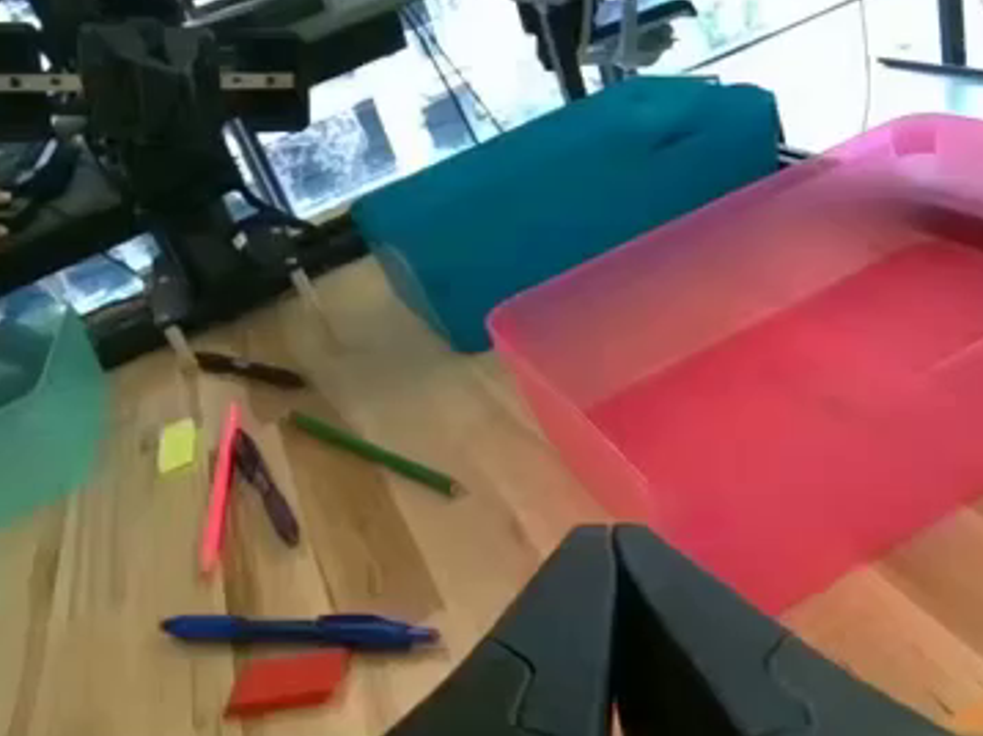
Could you work out how far sideways the hand has to go to line up with the green pencil at (317, 429)?
Answer:
13.5 cm left
Estimate how much forward motion is left before the fingertips draw level with the green pencil at (317, 429).
Answer:
About 37.5 cm
